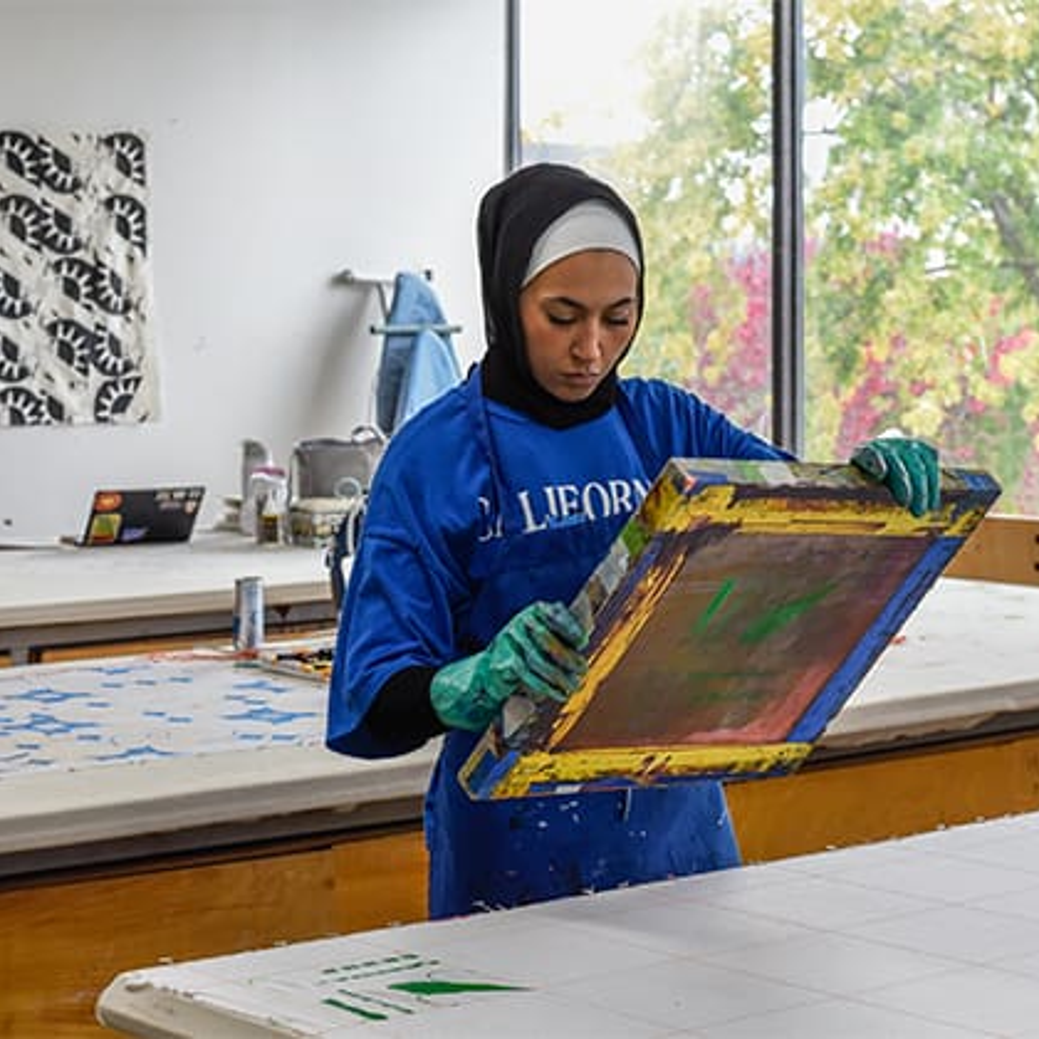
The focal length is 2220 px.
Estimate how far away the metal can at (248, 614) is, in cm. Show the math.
Opposite edges: (249, 576), (248, 653)
True span: about 13.0 cm
Apparent span = sqrt((249 - 248)^2 + (653 - 576)^2) = 77 px
Distance = focal length * true span / apparent span = 2220 * 13.0 / 77 = 374.8 cm
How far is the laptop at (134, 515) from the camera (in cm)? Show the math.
Opposite edges: (87, 518), (199, 514)
True span: about 30.0 cm
Apparent span = sqrt((199 - 87)^2 + (518 - 514)^2) = 112 px
Distance = focal length * true span / apparent span = 2220 * 30.0 / 112 = 594.6 cm
